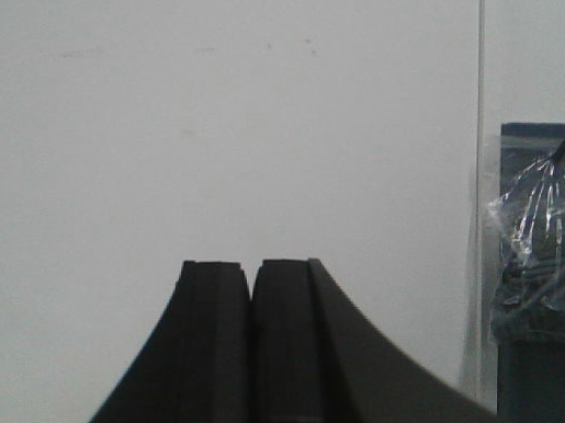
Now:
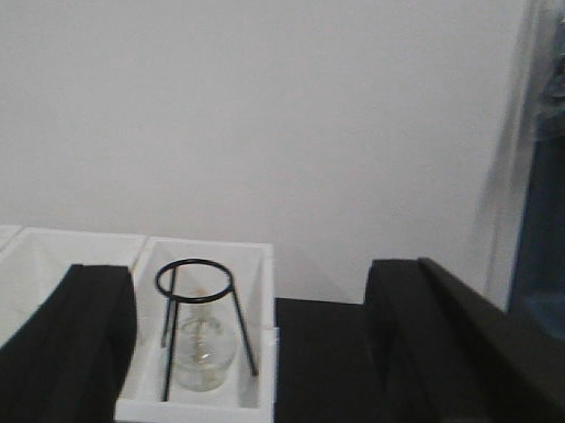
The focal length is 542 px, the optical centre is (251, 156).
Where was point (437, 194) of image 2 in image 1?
hidden
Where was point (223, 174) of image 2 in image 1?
hidden
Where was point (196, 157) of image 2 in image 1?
hidden
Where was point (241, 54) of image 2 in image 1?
hidden
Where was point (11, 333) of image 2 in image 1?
out of view
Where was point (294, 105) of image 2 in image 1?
hidden
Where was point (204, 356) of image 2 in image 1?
out of view
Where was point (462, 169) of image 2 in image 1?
[435, 367]
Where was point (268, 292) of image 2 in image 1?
out of view
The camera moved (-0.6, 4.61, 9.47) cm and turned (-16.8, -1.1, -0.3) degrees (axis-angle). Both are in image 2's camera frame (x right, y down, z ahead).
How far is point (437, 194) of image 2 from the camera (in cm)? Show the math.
Same point in image 1: hidden, so can't triangulate
Depth ≈ 71.2 cm
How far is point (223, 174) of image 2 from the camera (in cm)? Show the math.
Same point in image 1: hidden, so can't triangulate
Depth ≈ 72.0 cm
